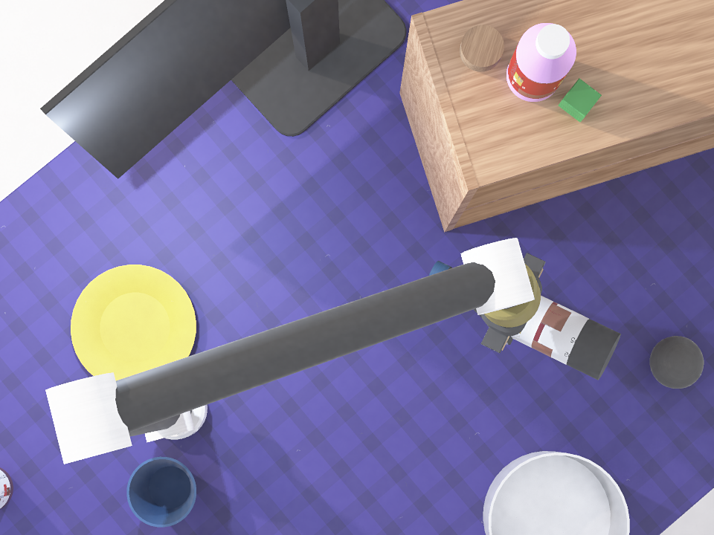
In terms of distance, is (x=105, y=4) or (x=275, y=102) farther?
(x=105, y=4)

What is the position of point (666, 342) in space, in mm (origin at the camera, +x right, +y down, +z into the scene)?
(387, 94, 1663)

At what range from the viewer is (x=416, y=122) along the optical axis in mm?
1654

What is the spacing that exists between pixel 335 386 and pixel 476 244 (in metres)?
0.258

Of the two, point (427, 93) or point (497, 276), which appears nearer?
point (497, 276)

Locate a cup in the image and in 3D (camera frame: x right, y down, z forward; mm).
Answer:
(161, 492), at (-248, 286, 1688)

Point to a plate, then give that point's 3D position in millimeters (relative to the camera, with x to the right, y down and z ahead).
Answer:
(132, 322), at (-289, 70, 1708)

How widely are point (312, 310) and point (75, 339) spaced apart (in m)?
0.304

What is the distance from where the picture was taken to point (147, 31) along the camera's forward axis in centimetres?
122.9

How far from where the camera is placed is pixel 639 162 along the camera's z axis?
5.645ft

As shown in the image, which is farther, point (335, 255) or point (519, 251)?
point (335, 255)

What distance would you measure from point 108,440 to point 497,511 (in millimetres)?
733

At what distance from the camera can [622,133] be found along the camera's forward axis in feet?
4.484

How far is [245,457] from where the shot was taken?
1696mm

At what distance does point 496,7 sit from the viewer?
4.523 feet

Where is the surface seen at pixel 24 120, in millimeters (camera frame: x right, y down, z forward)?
(-619, -273, 2467)

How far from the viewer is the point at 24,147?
8.080ft

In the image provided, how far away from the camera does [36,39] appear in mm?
2481

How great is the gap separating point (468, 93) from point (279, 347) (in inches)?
14.45
